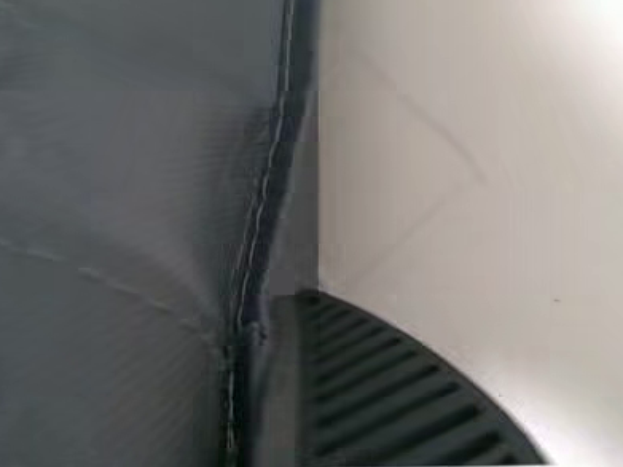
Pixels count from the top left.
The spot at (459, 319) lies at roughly 15 cm from the camera.
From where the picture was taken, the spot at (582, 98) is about 15 cm away.
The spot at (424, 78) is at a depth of 18 cm.
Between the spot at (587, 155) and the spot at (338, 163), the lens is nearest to the spot at (587, 155).
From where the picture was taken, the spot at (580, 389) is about 13 cm away.
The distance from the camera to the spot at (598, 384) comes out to 13 cm.
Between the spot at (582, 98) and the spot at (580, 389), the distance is 7 cm.
